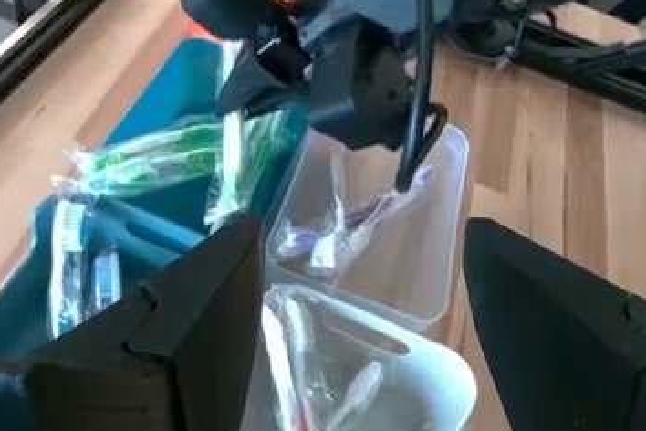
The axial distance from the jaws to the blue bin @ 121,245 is 0.244 metres.
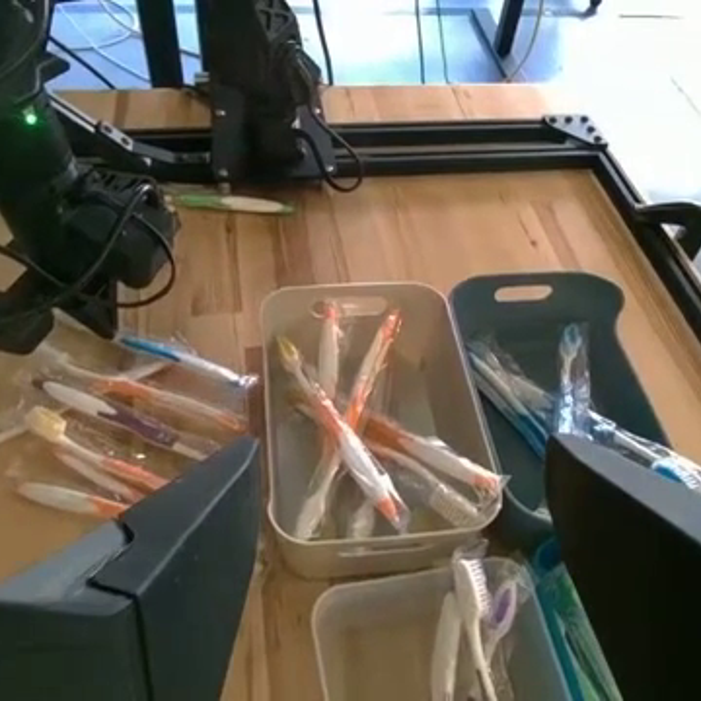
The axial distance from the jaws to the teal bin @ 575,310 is 0.387 metres.
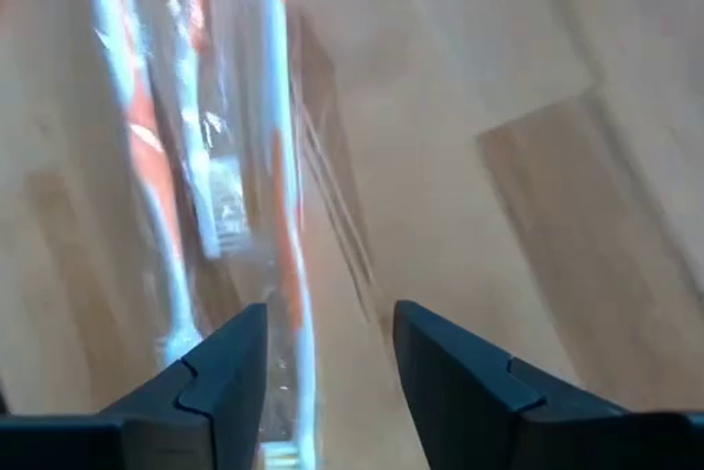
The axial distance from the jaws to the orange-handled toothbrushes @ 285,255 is 0.037 metres.
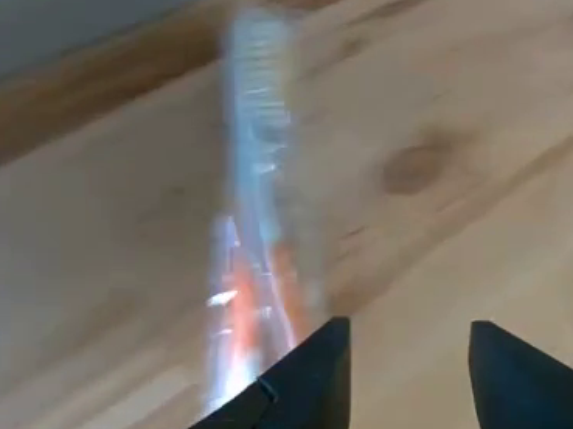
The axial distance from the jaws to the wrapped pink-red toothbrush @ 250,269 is 0.062 metres.
